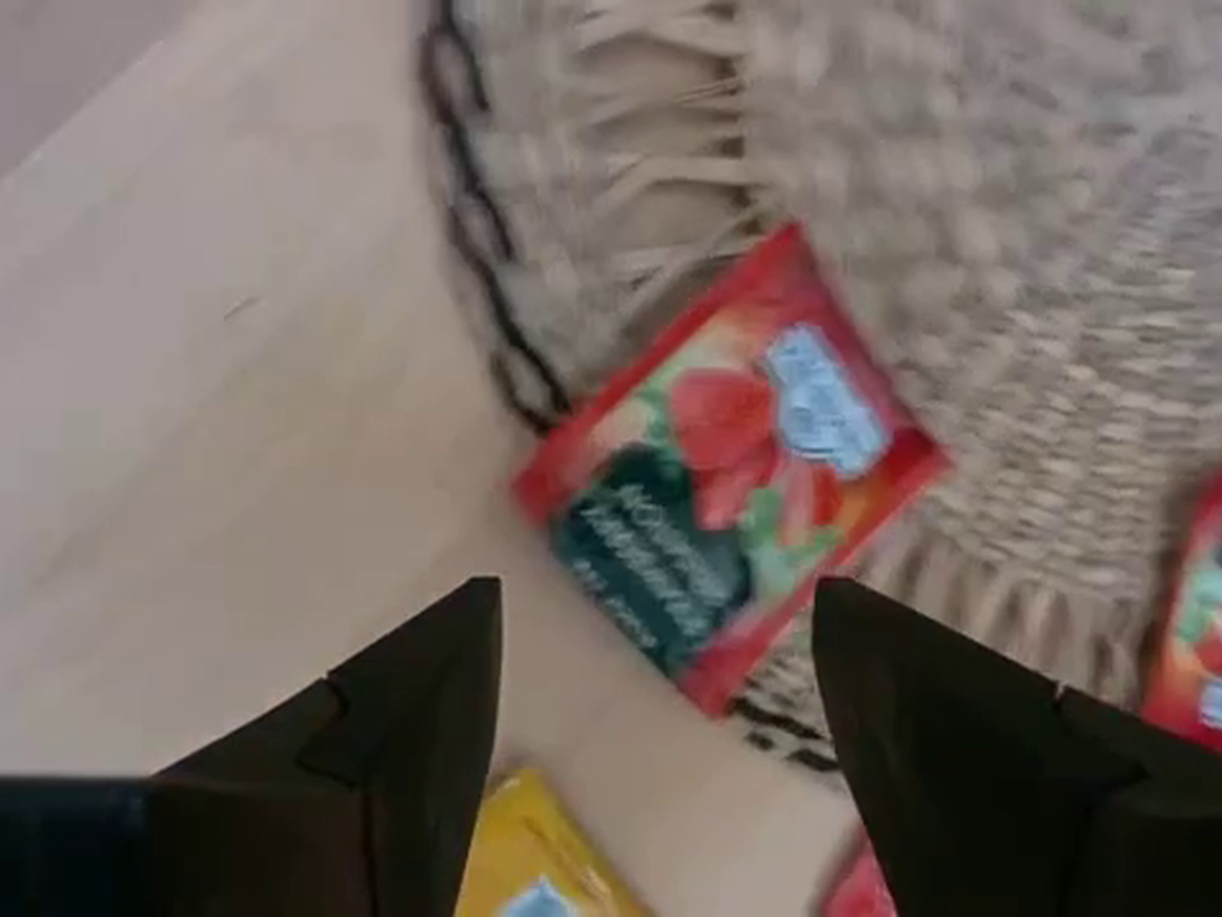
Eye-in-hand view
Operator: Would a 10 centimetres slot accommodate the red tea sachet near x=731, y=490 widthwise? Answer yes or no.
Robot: Yes.
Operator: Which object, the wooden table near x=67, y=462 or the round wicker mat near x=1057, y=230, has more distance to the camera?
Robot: round wicker mat
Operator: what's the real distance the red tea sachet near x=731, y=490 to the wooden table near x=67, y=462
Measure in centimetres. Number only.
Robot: 11.3
